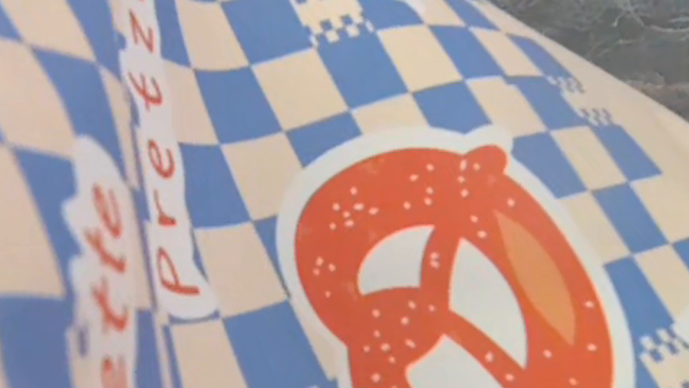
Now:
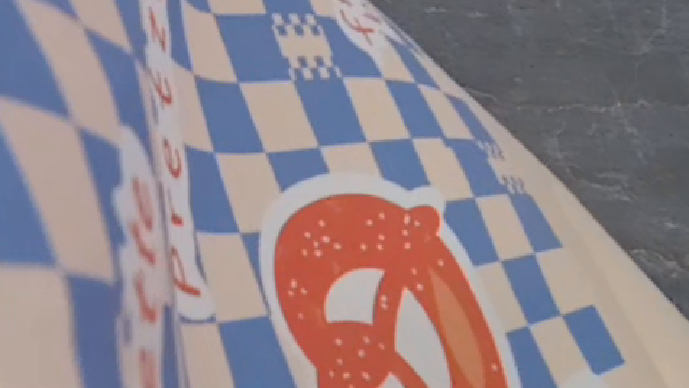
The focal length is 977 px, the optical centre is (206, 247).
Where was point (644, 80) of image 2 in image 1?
out of view
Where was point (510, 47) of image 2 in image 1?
out of view
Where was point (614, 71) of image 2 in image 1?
out of view
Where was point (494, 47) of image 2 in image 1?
out of view
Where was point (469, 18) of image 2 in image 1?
out of view
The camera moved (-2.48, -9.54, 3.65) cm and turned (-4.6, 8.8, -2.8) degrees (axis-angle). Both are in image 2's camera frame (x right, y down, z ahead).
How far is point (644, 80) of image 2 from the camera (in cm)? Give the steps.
Same point in image 1: out of view, so can't triangulate
Depth by eye ≈ 45.1 cm
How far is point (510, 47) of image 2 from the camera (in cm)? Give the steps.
Same point in image 1: out of view, so can't triangulate
Depth by eye ≈ 46.7 cm
